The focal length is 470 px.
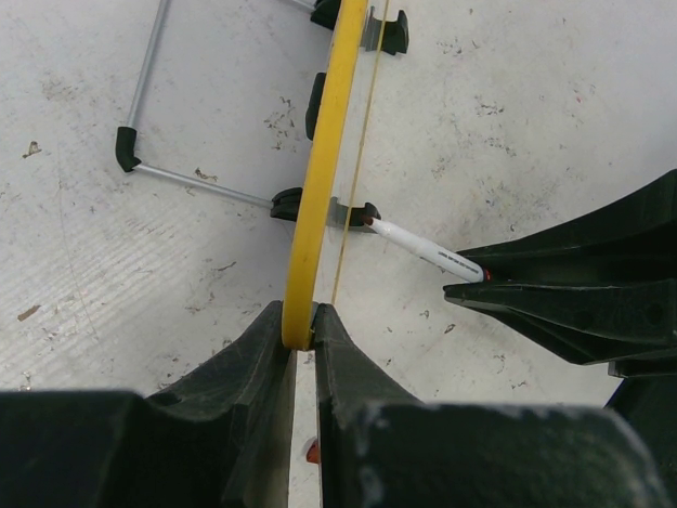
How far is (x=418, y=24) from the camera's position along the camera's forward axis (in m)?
0.375

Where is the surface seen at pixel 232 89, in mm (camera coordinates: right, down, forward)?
(-70, -109, 308)

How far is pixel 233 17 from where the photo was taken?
314 mm

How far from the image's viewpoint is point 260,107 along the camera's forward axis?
31.5 cm

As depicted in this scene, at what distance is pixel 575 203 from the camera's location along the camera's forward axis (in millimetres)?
423

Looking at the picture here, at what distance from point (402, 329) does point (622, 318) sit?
0.560ft

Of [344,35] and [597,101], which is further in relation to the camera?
[597,101]

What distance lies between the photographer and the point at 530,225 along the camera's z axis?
39.9 centimetres

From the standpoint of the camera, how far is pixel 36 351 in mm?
249

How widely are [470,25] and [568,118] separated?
0.405 feet

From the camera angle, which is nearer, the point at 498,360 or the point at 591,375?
the point at 498,360

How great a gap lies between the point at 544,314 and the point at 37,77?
302 millimetres

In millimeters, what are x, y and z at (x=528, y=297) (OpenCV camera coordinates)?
(89, 20, 224)

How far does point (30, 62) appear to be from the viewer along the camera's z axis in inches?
10.32

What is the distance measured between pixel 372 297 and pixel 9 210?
229mm

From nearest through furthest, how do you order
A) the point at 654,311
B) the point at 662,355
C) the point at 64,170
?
the point at 654,311
the point at 662,355
the point at 64,170

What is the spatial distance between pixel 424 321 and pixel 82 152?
253 mm

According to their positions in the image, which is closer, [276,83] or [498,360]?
[276,83]

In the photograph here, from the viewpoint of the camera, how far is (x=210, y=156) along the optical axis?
0.978 ft

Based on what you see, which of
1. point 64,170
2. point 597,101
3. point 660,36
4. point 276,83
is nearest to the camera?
point 64,170

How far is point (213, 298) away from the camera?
0.952 feet

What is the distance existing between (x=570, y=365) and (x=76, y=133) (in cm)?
40.9

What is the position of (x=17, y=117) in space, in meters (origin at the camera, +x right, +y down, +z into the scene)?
(-0.182, -0.078, 0.257)
